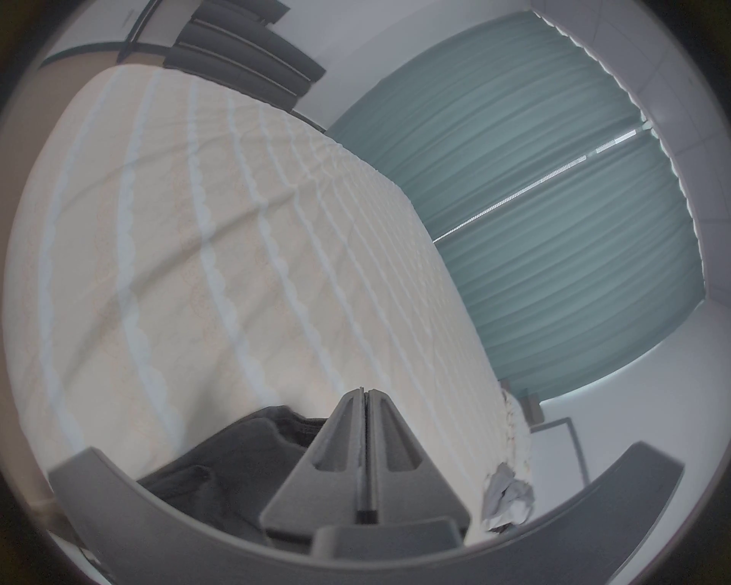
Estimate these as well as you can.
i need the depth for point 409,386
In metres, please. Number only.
0.309
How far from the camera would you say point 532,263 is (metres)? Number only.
1.167
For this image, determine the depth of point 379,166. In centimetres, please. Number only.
158.2
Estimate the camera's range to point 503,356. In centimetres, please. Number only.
140.0
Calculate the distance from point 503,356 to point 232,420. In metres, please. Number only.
1.848
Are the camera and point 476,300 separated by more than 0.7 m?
Yes
